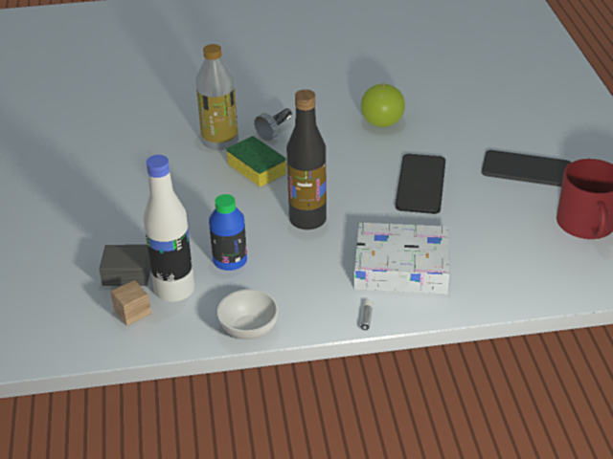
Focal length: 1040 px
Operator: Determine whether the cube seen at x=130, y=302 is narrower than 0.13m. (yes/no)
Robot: Yes.
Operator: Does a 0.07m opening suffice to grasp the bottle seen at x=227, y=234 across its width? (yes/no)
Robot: Yes.
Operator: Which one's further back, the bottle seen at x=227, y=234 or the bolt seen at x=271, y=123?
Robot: bolt
